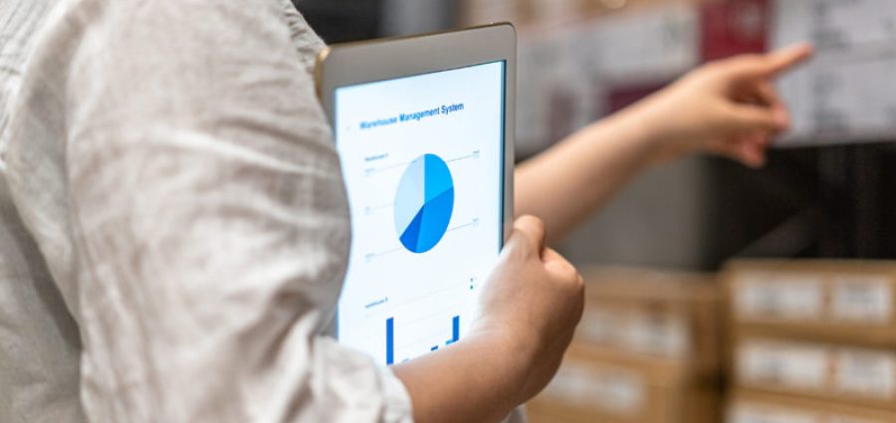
depth of the tablet (centimetres) ... 101.3
the spot at (128, 188) depth (centimetres) ... 88.0
the spot at (186, 298) distance to camera (centimetres) ... 87.5
distance camera to the spot at (50, 160) (centimetres) ... 92.2
range to the spot at (268, 50) (centimetres) ... 91.4
range the spot at (128, 188) to the tablet seen at (421, 182) (centimetres) ... 20.6
Distance (the spot at (268, 50), the spot at (50, 160)) (centimetres) ... 14.0
